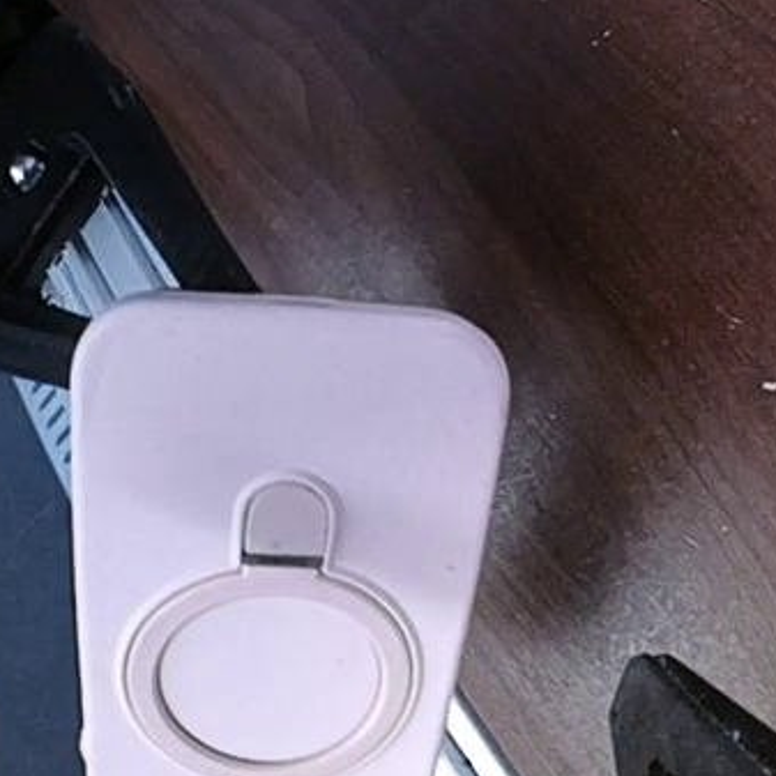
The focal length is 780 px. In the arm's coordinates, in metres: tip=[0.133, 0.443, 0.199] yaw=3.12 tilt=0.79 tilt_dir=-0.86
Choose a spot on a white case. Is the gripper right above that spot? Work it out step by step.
White case: pixel (286, 459)
Spot straight below the gripper: (452, 628)
Offset right in the image ≈ -0.019 m
Offset up in the image ≈ 0.034 m
Image right, in the arm's axes = (cos(yaw), sin(yaw)) = (cos(3.12), sin(3.12)) = (-1.000, 0.022)
Image up, in the arm's axes = (-sin(yaw), cos(yaw)) = (-0.022, -1.000)
Move = offset right · image right + offset up · image up = -0.019 · (-1.000, 0.022) + 0.034 · (-0.022, -1.000) = (0.018, -0.034) m
Target = tip + move = (0.133, 0.443) + (0.018, -0.034) = (0.151, 0.409) m
Length of the move = √(0.018² + (-0.034)²) = 0.038 m
Lined up (within 0.02 m)? 0.038 ≥ 0.02, so no
